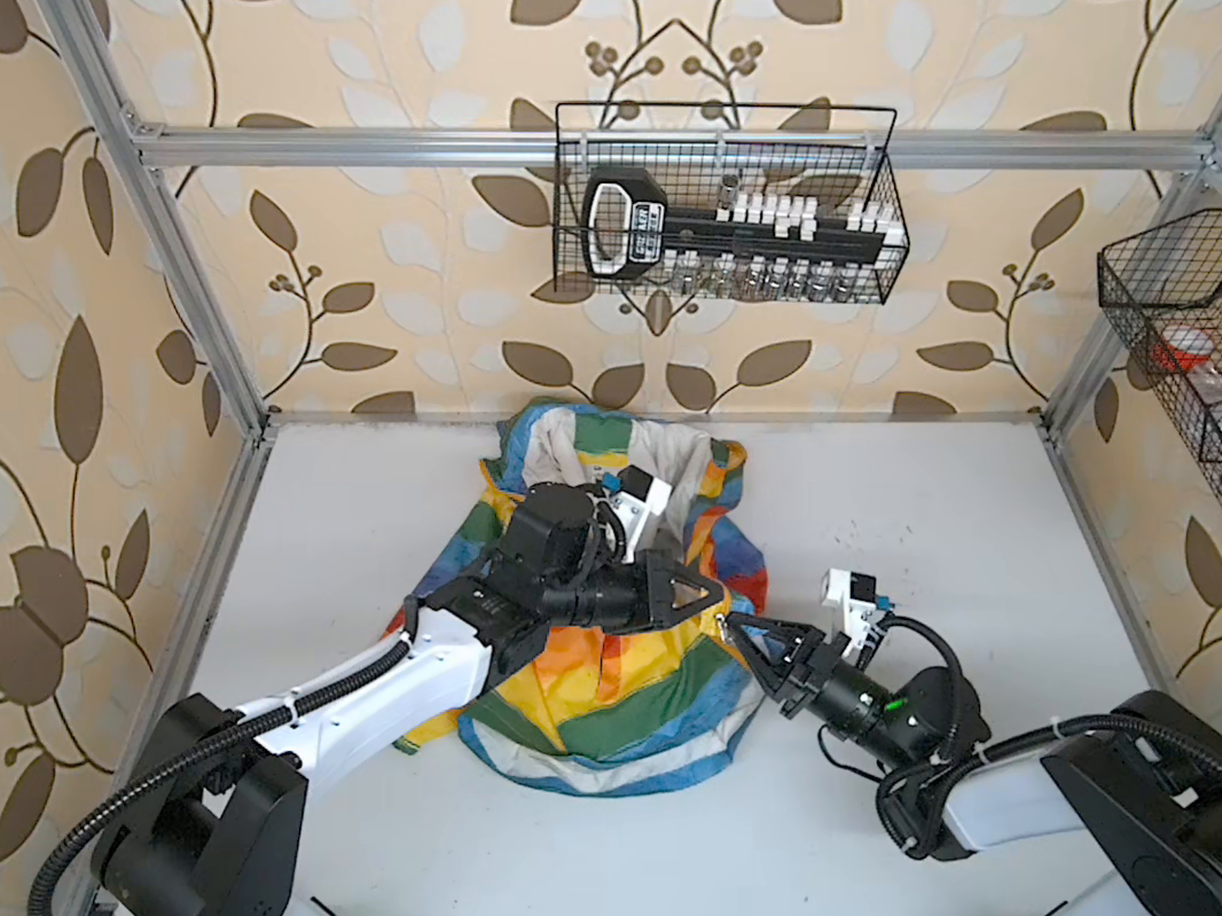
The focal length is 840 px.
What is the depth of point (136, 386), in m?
1.002
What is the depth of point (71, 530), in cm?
86.6
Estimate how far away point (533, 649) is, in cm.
64.8
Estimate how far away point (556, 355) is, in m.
1.183
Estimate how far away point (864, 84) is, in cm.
89.2
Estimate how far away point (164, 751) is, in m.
0.456
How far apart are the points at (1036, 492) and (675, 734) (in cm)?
63.0
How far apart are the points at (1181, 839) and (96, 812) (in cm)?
56.7
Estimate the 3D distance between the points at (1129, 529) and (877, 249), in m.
0.585
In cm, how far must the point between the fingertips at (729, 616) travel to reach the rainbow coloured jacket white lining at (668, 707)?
18.3
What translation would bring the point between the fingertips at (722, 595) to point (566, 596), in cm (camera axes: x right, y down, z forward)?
-14.0, -0.9, -9.0
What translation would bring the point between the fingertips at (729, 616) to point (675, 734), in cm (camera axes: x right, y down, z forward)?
-4.1, 14.1, 11.2
